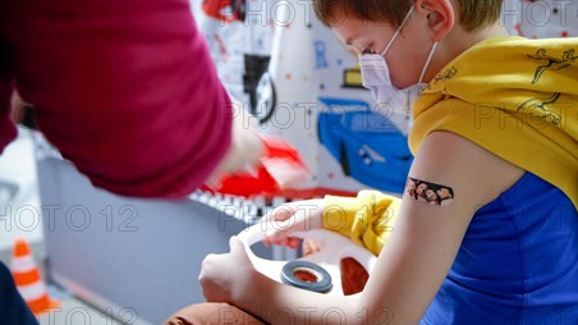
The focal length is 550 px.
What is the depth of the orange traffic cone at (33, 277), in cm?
184.0
